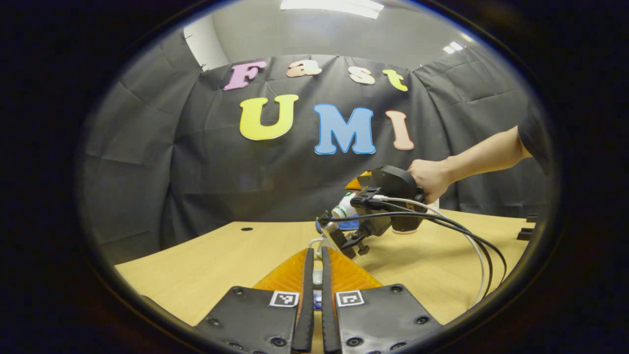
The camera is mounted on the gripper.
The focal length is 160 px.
| lens-to-surface at 232,106 distance | 0.76 m |
| depth to the surface at 372,90 | 0.87 m |
| the surface at 407,121 depth estimate | 0.88 m |
| the surface at 271,192 depth estimate | 0.80 m |
| the surface at 240,205 depth from viewpoint | 0.78 m |
| the surface at 315,173 distance from lens | 0.82 m |
| depth of the surface at 376,85 | 0.88 m |
